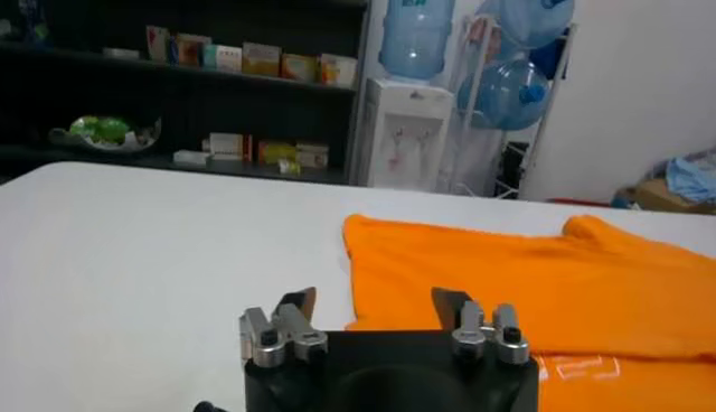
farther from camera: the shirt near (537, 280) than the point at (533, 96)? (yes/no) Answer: No.
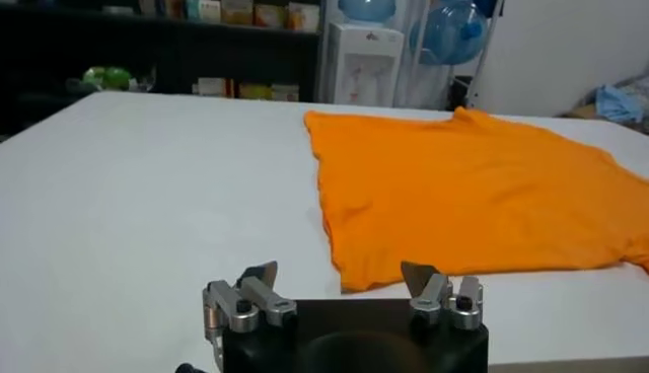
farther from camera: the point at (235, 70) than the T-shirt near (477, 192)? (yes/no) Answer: Yes.
